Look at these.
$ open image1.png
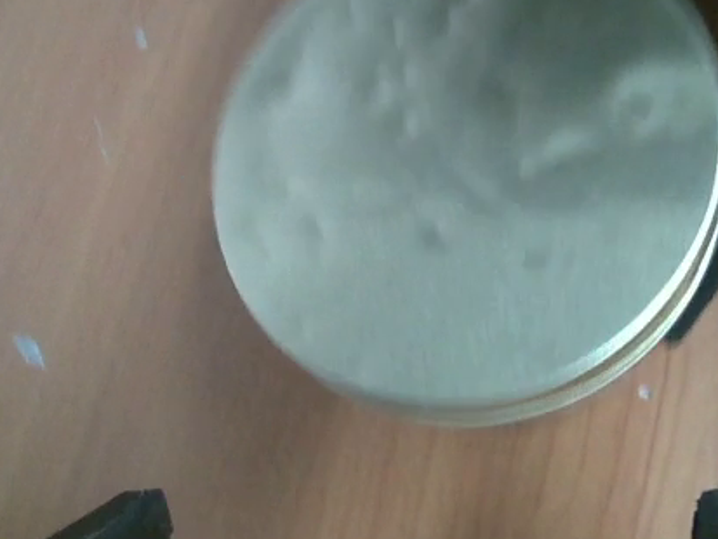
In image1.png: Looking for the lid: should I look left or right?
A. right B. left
A
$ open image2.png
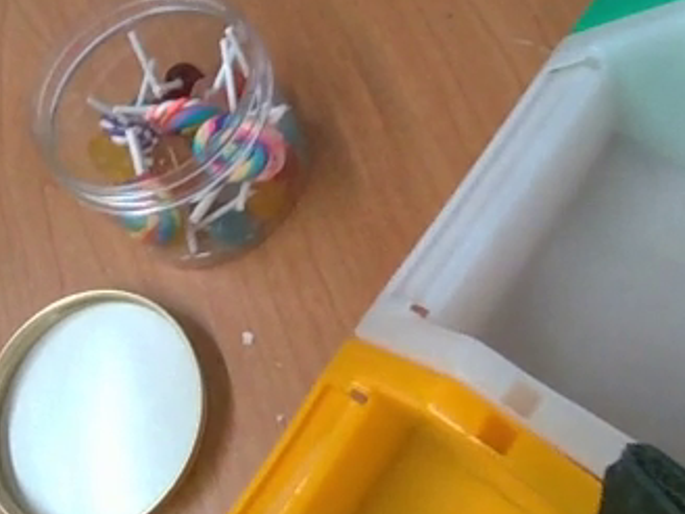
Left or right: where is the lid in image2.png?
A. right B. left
B
